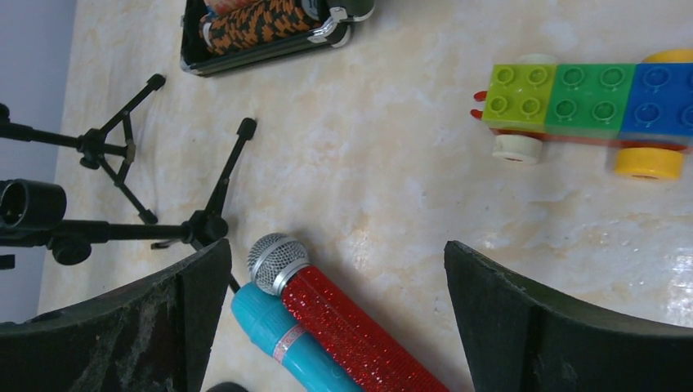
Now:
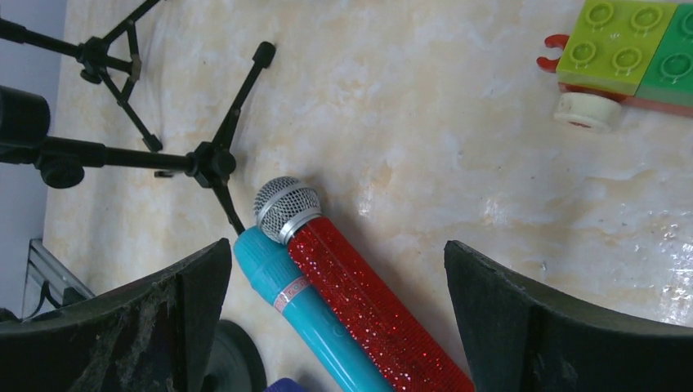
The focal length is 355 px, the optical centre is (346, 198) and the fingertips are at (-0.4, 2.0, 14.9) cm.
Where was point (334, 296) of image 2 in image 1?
[328, 337]
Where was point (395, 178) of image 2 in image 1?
[372, 223]
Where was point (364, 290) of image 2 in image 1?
[354, 328]
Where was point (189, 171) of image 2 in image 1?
[185, 239]
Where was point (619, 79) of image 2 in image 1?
[529, 122]
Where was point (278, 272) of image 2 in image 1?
[274, 323]
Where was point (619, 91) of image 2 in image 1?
[535, 130]
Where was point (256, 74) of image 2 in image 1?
[241, 146]
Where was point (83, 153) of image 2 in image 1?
[90, 232]
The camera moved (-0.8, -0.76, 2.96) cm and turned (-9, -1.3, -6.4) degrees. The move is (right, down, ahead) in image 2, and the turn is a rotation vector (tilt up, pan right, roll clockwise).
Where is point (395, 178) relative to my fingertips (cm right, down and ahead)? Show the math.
Same point in image 1: (372, 223)
Lens distortion: small
Corrected for the turn = (372, 223) rotated by (9, 1.3, 6.4) degrees = (380, 170)
Shift in x = 380 - 395 = -15 px
Pixels from centre = 380 - 346 = 34 px
Depth = (focal length · move right - pixels from centre · move ahead) / shift = (355 · (-0.8) - 34 · 2.96) / (-15) = (-284 - 100.64) / (-15) = -384.64 / (-15) = 25.6 cm
Right of the camera = (x - centre x) · depth / focal length = (395 - 346) · 25.6 / 355 = 3.5 cm
Down from the camera = (y - centre y) · depth / focal length = (178 - 198) · 25.6 / 355 = -1.4 cm
From the fingertips = (right, down, depth) - fingertips = (3.5, -1.4, 25.6) - (-0.4, 2.0, 14.9) = (3.9, -3.4, 10.7) cm
Between the fingers? no
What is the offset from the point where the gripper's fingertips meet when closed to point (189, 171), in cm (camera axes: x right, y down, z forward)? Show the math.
Same point in image 1: (185, 239)
Lens distortion: small
Corrected for the turn = (185, 239) rotated by (9, 1.3, 6.4) degrees = (194, 166)
Shift in x = 194 - 189 = 5 px, too small to triangulate
Depth by eye ≈ 31.4 cm
Right of the camera = (x - centre x) · depth / focal length = (189 - 346) · 31.4 / 355 = -13.9 cm
Down from the camera = (y - centre y) · depth / focal length = (171 - 198) · 31.4 / 355 = -2.4 cm
From the fingertips = (right, down, depth) - fingertips = (-13.9, -2.4, 31.4) - (-0.4, 2.0, 14.9) = (-13.5, -4.4, 16.5) cm
Between the fingers? no
